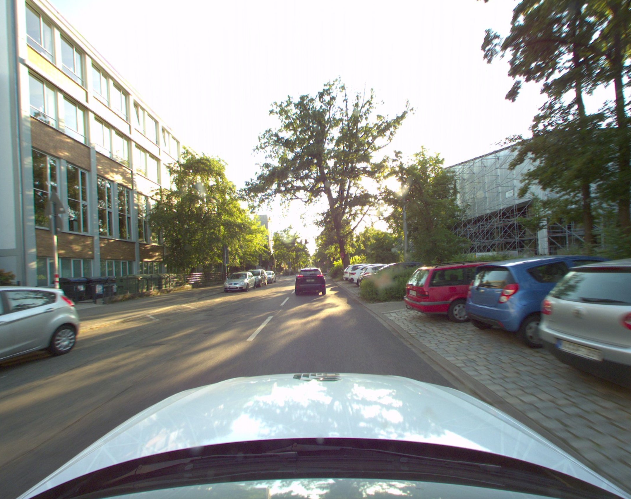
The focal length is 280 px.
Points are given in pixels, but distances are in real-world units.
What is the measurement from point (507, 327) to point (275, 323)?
5386mm

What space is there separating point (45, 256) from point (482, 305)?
849 inches

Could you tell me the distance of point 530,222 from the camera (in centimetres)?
1953

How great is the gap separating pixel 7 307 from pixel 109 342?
206 centimetres

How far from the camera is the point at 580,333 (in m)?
3.19

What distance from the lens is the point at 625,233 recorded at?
779 cm

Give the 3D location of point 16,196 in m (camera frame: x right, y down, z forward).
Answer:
(-15.95, -2.78, 15.14)

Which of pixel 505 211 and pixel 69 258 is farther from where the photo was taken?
pixel 505 211

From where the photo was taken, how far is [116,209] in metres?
22.4

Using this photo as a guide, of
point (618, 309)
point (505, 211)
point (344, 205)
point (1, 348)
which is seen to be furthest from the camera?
point (505, 211)

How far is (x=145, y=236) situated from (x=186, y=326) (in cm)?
2241

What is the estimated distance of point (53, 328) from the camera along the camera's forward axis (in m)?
5.44

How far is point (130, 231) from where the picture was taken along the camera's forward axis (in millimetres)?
24093

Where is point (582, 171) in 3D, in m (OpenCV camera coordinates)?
(6.79, -1.94, 7.41)

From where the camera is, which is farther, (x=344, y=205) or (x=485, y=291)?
(x=344, y=205)

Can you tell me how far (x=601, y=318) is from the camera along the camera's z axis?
9.73ft

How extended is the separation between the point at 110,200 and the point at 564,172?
26.5 m

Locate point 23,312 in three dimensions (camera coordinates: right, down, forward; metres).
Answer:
(-5.26, 1.12, 5.00)

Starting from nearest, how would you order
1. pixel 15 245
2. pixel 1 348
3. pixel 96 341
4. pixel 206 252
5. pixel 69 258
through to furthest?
pixel 1 348
pixel 96 341
pixel 15 245
pixel 69 258
pixel 206 252

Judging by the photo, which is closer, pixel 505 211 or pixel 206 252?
pixel 206 252

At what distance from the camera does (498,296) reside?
5.23 m

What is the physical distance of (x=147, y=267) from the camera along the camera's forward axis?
26189 mm

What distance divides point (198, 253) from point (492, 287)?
23.7 meters
